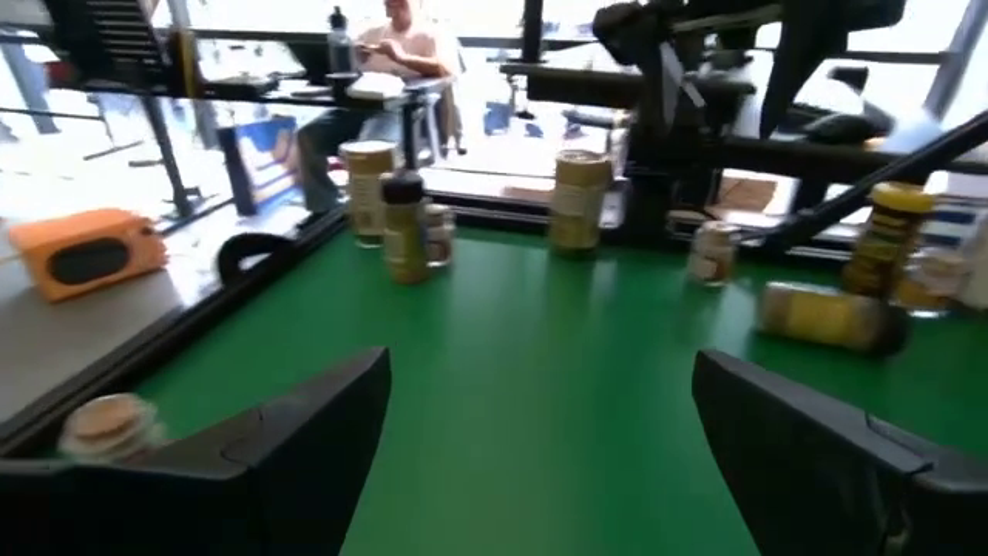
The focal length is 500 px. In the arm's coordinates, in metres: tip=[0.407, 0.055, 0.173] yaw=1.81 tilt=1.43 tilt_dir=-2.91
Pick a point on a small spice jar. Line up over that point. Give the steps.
Small spice jar: at (715, 240)
Spot straight below the gripper: below the image
Error right in the image ≈ 0.205 m
Error up in the image ≈ 0.368 m
Image right, in the arm's axes = (cos(yaw), sin(yaw)) = (cos(1.81), sin(1.81)) = (-0.237, 0.972)
Image up, in the arm's axes = (-sin(yaw), cos(yaw)) = (-0.972, -0.237)
Move = error right × image right + error up × image up = 0.205 × (-0.237, 0.972) + 0.368 × (-0.972, -0.237) = (-0.406, 0.112) m
Target = tip + move = (0.407, 0.055) + (-0.406, 0.112) = (0.001, 0.167) m
Length of the move = √((-0.406)² + 0.112²) = 0.421 m
Lined up before moving (within 0.02 m)? 0.421 ≥ 0.02, so no
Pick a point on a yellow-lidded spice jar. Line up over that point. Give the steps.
Yellow-lidded spice jar: at (584, 172)
Spot straight below the gripper: below the image
Error right in the image ≈ 0.076 m
Error up in the image ≈ 0.408 m
Image right, in the arm's axes = (cos(yaw), sin(yaw)) = (cos(1.81), sin(1.81)) = (-0.237, 0.972)
Image up, in the arm's axes = (-sin(yaw), cos(yaw)) = (-0.972, -0.237)
Move = error right × image right + error up × image up = 0.076 × (-0.237, 0.972) + 0.408 × (-0.972, -0.237) = (-0.415, -0.023) m
Target = tip + move = (0.407, 0.055) + (-0.415, -0.023) = (-0.008, 0.032) m
Length of the move = √((-0.415)² + (-0.023)²) = 0.416 m
Lined up before moving (within 0.02 m)? 0.416 ≥ 0.02, so no
